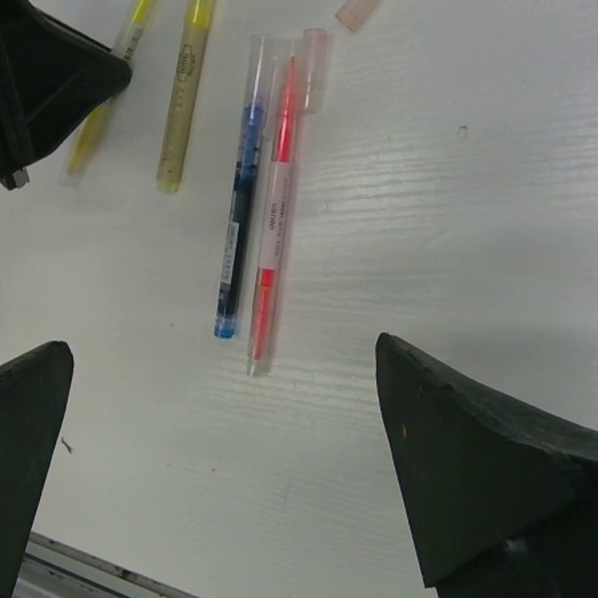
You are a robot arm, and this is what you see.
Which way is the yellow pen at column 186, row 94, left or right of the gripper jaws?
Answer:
left
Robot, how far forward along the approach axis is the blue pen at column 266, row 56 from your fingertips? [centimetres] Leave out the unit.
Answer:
14.8
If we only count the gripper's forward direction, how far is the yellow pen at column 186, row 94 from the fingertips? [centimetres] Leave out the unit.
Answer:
15.3
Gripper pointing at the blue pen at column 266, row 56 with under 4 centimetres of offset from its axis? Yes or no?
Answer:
yes
